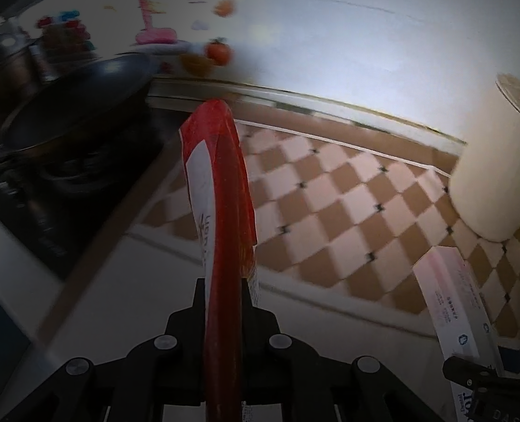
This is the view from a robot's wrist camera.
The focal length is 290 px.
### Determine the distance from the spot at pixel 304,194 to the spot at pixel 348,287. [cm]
approximately 13 cm

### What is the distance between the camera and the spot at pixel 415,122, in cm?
approximately 44 cm

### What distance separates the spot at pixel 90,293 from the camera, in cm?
approximately 27 cm

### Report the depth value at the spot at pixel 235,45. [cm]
approximately 47 cm

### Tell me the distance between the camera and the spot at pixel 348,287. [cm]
approximately 28 cm

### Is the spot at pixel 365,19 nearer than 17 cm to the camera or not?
no

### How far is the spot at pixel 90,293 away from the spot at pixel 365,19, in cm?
approximately 55 cm

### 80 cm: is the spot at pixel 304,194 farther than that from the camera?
no

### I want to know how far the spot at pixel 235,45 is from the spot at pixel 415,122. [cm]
approximately 37 cm

